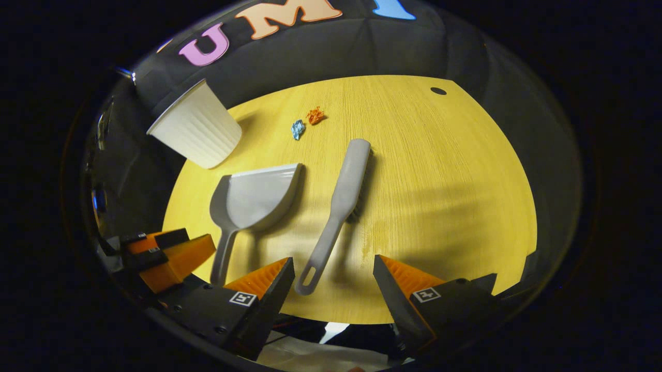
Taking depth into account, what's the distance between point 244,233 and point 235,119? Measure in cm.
About 57.2 centimeters

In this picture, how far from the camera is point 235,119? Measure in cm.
About 56.6 centimeters

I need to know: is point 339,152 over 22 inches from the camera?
No

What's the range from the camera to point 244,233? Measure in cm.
About 30.3 centimeters

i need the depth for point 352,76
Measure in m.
About 0.516 meters

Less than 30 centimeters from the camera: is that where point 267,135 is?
No

